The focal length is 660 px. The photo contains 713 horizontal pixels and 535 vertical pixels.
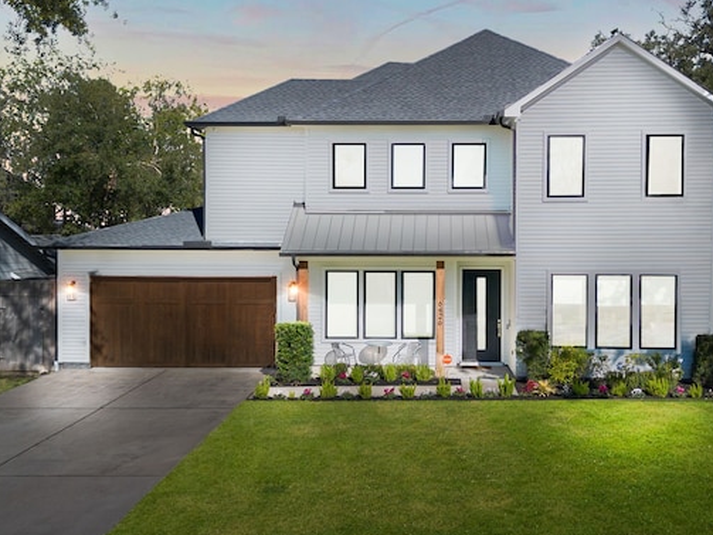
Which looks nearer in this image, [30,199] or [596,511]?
[596,511]

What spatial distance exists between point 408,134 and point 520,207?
3.83m

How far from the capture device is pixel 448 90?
1858 centimetres

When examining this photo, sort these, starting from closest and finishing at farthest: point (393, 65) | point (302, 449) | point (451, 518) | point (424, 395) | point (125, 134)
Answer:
point (451, 518) → point (302, 449) → point (424, 395) → point (393, 65) → point (125, 134)

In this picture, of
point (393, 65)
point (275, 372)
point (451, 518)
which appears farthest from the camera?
point (393, 65)

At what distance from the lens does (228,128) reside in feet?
59.1

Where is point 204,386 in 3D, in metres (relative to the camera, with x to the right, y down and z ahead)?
(-3.51, 2.76, 15.58)

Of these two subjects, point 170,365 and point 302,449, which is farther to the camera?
point 170,365

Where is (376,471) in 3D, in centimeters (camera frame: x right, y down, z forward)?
(29, 293, 950)

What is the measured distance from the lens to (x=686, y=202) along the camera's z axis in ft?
49.6

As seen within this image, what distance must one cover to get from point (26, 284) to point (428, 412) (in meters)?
11.4

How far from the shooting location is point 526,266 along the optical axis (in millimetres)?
15550

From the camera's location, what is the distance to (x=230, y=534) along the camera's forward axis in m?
7.49

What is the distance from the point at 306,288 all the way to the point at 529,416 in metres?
6.38

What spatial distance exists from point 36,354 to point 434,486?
12.9 meters

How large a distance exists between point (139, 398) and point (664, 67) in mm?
13956

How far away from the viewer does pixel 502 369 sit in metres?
16.7

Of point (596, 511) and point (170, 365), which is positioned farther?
point (170, 365)

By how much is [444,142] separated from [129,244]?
343 inches

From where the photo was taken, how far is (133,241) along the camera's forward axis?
1780cm

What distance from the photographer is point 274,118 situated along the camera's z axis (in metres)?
17.9

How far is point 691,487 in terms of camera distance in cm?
866

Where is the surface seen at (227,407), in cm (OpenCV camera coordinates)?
(-260, 284, 1355)
